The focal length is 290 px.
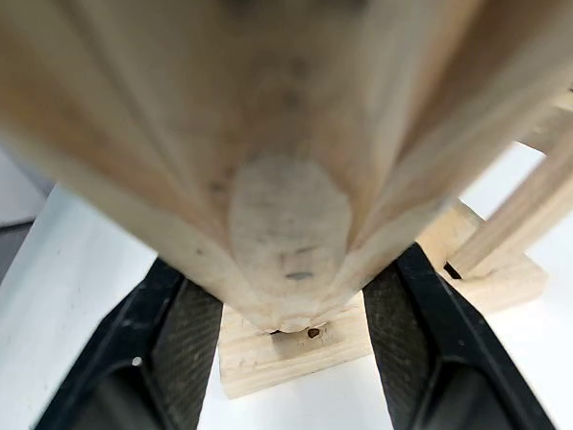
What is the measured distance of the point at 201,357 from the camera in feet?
0.23

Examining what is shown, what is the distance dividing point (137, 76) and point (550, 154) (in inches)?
7.04

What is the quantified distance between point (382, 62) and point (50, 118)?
4.2 cm

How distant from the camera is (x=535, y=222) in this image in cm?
15.9

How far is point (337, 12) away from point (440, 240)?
0.23 m

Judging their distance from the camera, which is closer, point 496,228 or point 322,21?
point 322,21

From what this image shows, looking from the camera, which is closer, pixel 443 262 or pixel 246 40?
pixel 246 40

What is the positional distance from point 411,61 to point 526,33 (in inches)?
0.54

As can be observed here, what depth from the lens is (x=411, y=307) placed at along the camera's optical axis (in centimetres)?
6.0

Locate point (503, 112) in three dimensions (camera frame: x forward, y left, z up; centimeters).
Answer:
(4.2, -3.1, 1.5)

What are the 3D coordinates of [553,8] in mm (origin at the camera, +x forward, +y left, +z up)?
(32, -30, 24)

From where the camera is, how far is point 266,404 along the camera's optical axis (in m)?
0.18

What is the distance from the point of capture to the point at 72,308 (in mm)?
251

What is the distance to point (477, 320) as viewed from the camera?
5.9 cm

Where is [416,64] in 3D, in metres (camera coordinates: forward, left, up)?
(0.036, -0.016, 0.018)

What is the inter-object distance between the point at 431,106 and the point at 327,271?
3.8 centimetres

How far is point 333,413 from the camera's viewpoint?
6.82 inches

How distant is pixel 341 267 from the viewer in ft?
0.21

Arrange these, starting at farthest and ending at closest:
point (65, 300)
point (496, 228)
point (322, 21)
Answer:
point (65, 300)
point (496, 228)
point (322, 21)

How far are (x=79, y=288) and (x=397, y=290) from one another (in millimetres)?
300

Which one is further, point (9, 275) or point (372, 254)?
point (9, 275)

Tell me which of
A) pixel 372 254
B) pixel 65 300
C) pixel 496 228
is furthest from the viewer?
pixel 65 300

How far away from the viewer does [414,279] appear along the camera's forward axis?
0.06m
